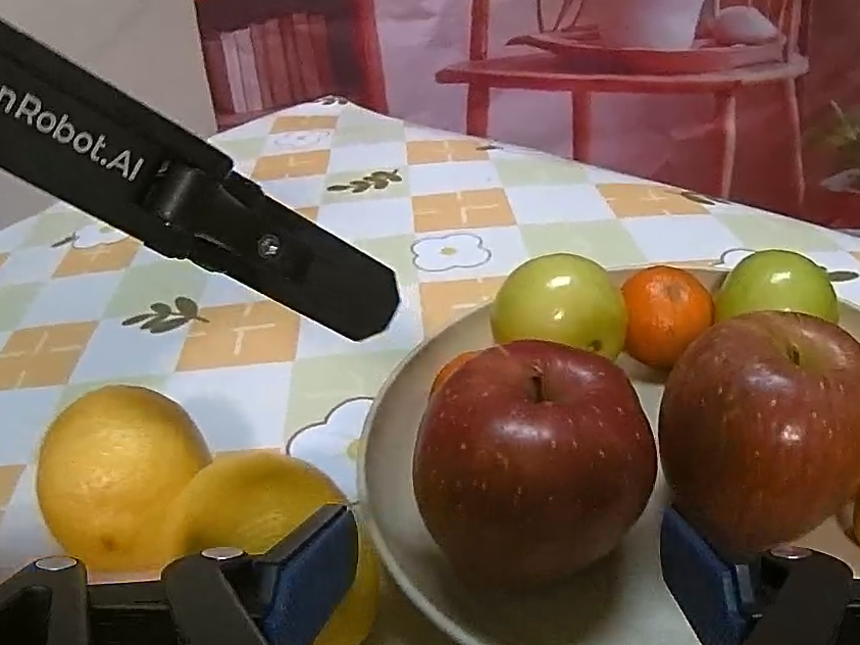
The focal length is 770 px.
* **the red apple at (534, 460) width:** 5.8 cm
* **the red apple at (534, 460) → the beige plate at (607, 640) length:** 6.0 cm
